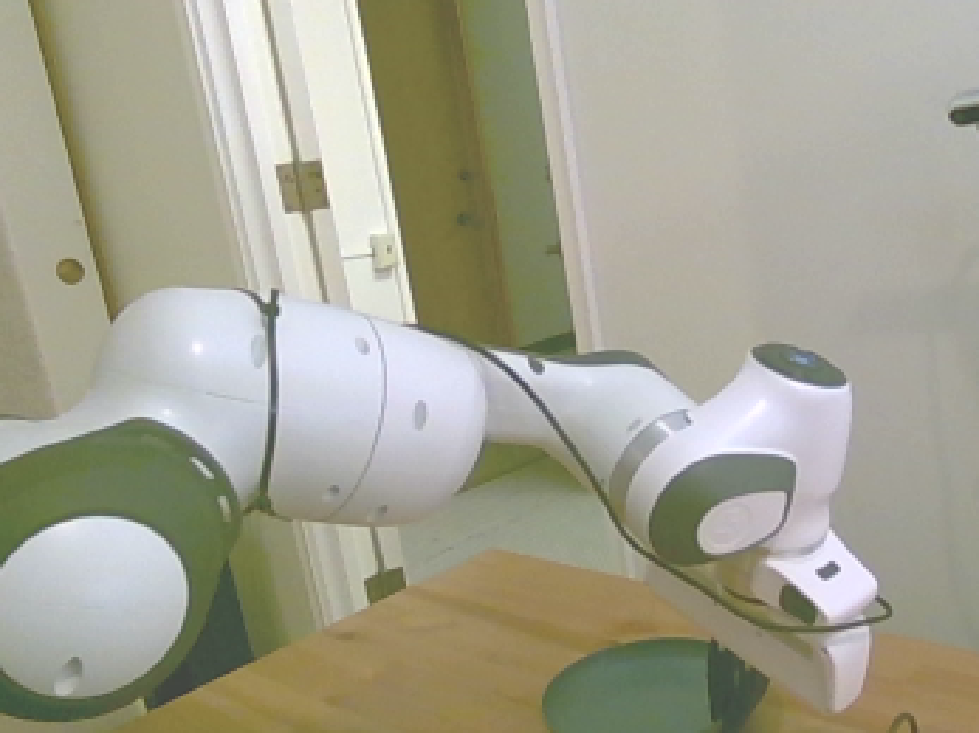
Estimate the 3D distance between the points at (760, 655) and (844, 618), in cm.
9.6
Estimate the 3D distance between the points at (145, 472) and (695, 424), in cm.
36.4
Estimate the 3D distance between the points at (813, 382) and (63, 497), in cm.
45.6
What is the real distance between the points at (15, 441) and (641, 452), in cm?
36.4
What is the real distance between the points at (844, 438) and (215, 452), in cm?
42.1
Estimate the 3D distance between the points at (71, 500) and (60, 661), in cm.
5.6
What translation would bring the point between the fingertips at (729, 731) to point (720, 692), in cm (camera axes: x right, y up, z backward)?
-0.9, 3.9, 2.5
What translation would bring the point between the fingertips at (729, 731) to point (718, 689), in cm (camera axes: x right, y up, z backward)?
-1.1, 4.1, 2.3
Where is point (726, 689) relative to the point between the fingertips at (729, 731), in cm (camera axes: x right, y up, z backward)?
-0.4, 4.3, 3.1
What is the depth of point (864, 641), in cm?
79.2
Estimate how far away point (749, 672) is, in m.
0.862
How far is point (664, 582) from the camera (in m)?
0.893
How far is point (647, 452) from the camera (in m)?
0.702
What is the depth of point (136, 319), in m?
0.477
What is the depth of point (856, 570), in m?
0.797
